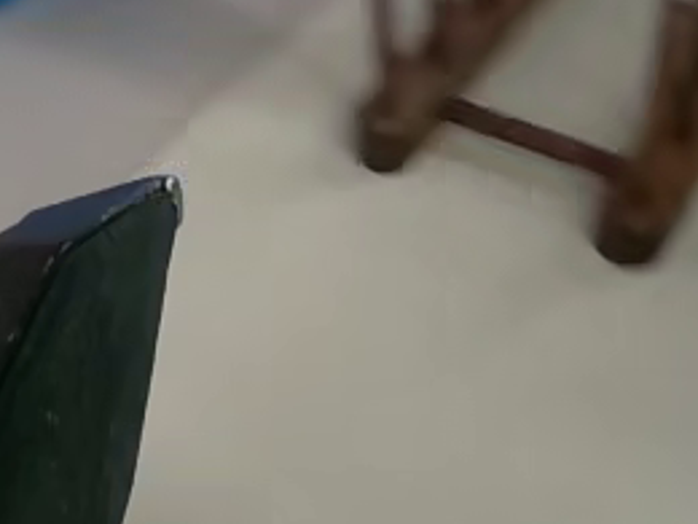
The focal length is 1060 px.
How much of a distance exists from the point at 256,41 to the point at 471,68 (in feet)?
0.296

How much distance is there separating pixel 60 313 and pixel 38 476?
0.011 m

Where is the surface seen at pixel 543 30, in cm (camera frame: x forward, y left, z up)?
(40.7, -7.7, 9.1)

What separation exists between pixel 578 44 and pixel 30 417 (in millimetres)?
357

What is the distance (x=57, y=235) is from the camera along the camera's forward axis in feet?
0.267

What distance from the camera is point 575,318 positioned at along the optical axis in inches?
12.57

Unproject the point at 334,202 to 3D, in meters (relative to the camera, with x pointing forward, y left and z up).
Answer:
(0.359, 0.005, 0.020)

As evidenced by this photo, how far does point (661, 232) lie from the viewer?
32.8 centimetres

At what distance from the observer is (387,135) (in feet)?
1.186

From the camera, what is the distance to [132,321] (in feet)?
0.303

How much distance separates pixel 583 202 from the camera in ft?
1.145

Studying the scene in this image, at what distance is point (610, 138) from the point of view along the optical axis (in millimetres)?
362

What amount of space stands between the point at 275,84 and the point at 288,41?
0.027 m

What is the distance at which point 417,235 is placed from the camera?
0.347 metres

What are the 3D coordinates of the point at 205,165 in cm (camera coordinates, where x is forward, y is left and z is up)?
(37.8, 5.0, 3.5)

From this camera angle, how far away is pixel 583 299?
32.3 centimetres
